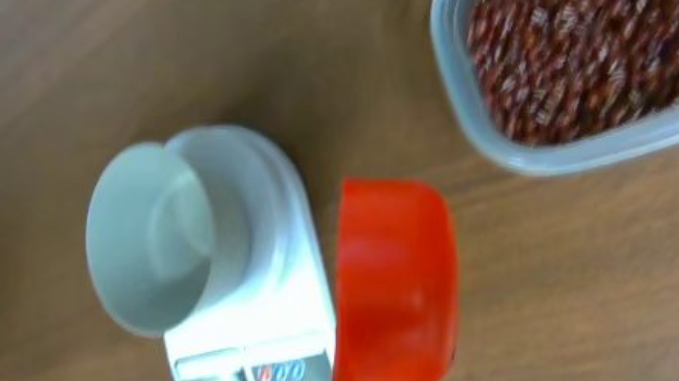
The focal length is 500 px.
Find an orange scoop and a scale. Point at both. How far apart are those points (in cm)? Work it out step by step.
Orange scoop: at (395, 253), depth ≈ 9.5 cm
Scale: at (249, 348), depth ≈ 35.3 cm
Gap across the image ≈ 10.7 cm
Depth gap = 35.3 - 9.5 = 25.8 cm
Distance = √(gap across the image² + depth gap²) = √(10.7² + 25.8²) = 27.9 cm
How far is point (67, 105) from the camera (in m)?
0.492
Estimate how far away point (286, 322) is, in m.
0.336
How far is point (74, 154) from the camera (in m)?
0.487
